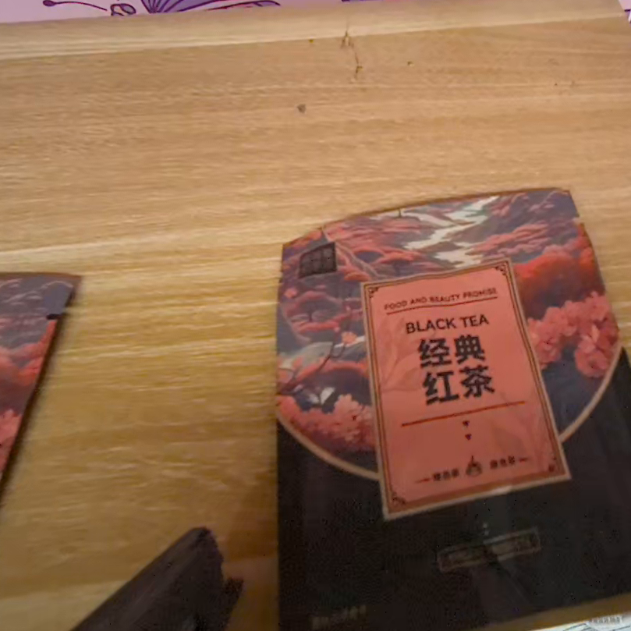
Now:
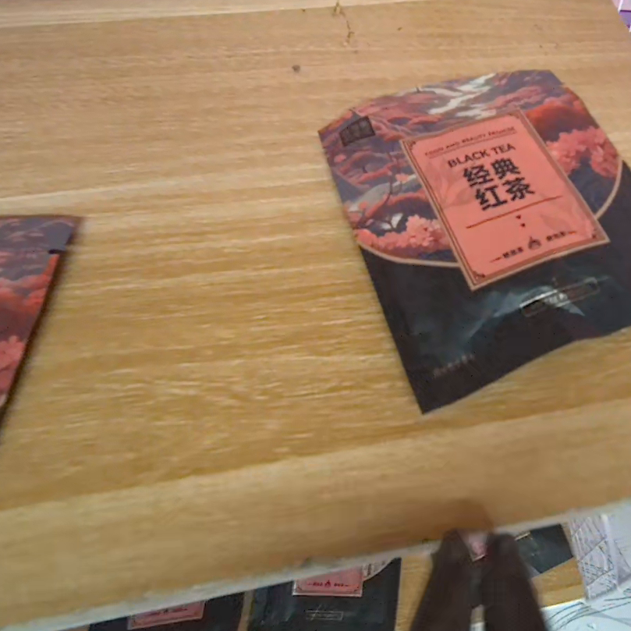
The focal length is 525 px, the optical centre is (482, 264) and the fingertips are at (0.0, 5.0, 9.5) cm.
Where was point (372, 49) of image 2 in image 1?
[380, 86]
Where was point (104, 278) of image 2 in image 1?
[102, 344]
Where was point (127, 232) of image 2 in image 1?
[125, 293]
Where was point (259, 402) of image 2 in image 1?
[251, 487]
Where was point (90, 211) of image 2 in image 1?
[88, 269]
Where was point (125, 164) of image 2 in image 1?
[126, 215]
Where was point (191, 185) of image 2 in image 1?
[191, 240]
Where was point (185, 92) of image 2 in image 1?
[188, 134]
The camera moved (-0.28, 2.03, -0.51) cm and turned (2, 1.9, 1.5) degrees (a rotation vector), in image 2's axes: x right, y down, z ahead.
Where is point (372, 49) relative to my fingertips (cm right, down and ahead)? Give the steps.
Same point in image 1: (380, 86)
Lens distortion: small
Corrected for the turn = (380, 86) rotated by (-2, -1.9, -1.5) degrees = (359, 108)
Shift in y = 108 - 49 = 59 px
Pixels from centre = 108 - 264 = -156 px
Depth = (focal length × move down - pixels from centre × move ahead) / shift = (525 × 2.03 - (-156) × (-0.51)) / 59 = (1065.75 - 79.56) / 59 = 986.19 / 59 = 16.7 cm
Right of the camera ≈ -3.5 cm
Down from the camera ≈ -6.5 cm
Offset = (right, down, depth) - fingertips = (-3.5, -6.5, 16.7) - (0.0, 5.0, 9.5) = (-3.5, -11.5, 7.2) cm
Would closing now pinch that exact spot? no
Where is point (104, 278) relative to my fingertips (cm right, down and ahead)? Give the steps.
Same point in image 1: (102, 344)
Lens distortion: small
Corrected for the turn = (102, 344) rotated by (-2, -1.9, -1.5) degrees = (75, 376)
Shift in y = 376 - 278 = 98 px
Pixels from centre = 376 - 264 = 112 px
Depth = (focal length × move down - pixels from centre × move ahead) / shift = (525 × 2.03 - 112 × (-0.51)) / 98 = (1065.75 - (-57.12)) / 98 = 1122.87 / 98 = 11.5 cm
Right of the camera = (x - centre x) × depth / focal length = (104 - 482) × 11.5 / 525 = -8.3 cm
Down from the camera = (y - centre y) × depth / focal length = (278 - 264) × 11.5 / 525 = 0.3 cm
Offset = (right, down, depth) - fingertips = (-8.3, 0.3, 11.5) - (0.0, 5.0, 9.5) = (-8.3, -4.7, 2.0) cm
Would closing now pinch that exact spot? no
